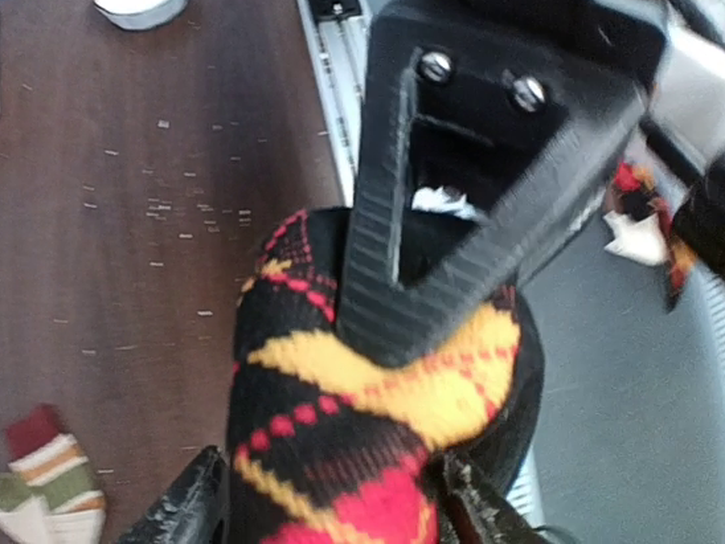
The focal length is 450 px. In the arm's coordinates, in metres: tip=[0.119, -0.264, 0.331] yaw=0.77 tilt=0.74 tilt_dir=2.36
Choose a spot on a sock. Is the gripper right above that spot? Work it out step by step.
Sock: pixel (48, 458)
Where the gripper would land: (331, 471)
Offset right in the image ≈ -0.291 m
Offset up in the image ≈ -0.082 m (measured in the arm's xy plane; from this camera angle, the point appears above the landing spot)
Image right, in the arm's axes = (cos(yaw), sin(yaw)) = (cos(0.77), sin(0.77)) = (0.718, 0.696)
Image up, in the arm's axes = (-sin(yaw), cos(yaw)) = (-0.696, 0.718)
Move = offset right * image right + offset up * image up = -0.291 * (0.718, 0.696) + (-0.082) * (-0.696, 0.718) = (-0.152, -0.261) m
Goal = tip + move = (0.119, -0.264) + (-0.152, -0.261) = (-0.033, -0.525) m
Length of the move = sqrt((-0.152)^2 + (-0.261)^2) = 0.302 m
Lined up (within 0.02 m)? 0.302 >= 0.02, so no
